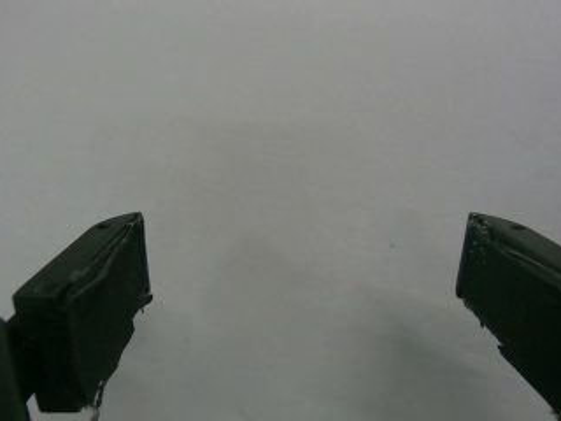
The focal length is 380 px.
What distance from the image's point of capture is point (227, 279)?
0.134 meters

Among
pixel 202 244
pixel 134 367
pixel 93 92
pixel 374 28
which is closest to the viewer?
pixel 134 367

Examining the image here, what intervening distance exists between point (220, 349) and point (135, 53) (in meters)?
0.154

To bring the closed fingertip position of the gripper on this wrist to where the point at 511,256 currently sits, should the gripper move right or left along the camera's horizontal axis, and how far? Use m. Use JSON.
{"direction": "right", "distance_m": 0.041}

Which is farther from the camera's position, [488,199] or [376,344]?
[488,199]

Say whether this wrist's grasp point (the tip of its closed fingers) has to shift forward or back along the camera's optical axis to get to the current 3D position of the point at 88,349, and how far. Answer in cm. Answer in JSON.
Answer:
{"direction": "back", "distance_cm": 4.7}

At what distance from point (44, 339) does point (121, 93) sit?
0.145 m

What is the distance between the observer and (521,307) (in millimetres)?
76

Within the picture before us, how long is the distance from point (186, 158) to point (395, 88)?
0.338 ft

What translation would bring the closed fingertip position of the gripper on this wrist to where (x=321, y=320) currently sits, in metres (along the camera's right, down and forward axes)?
(0.008, 0.030, 0.016)

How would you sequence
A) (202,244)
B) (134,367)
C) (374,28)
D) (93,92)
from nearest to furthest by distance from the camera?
(134,367), (202,244), (93,92), (374,28)

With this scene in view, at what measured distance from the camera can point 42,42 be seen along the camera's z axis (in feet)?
0.644

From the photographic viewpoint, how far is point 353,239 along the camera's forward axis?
0.144 metres

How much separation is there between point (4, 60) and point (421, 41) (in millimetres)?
214

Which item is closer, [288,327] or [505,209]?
[288,327]

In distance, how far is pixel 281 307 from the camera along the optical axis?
130 millimetres

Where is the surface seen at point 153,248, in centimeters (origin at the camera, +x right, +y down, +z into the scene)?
(-4.7, 1.4, 14.0)

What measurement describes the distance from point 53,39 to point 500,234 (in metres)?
0.225

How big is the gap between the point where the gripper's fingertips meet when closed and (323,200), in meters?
0.041

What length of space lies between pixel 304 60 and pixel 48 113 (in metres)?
0.124

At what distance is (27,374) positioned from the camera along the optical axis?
2.39 inches

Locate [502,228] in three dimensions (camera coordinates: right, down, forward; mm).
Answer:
(48, 4, 84)

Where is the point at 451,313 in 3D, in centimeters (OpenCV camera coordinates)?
(5.8, 3.5, 13.1)

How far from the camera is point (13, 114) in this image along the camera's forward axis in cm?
16.9

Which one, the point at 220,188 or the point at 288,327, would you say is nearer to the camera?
the point at 288,327

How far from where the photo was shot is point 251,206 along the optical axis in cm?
14.9

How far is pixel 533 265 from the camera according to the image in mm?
73
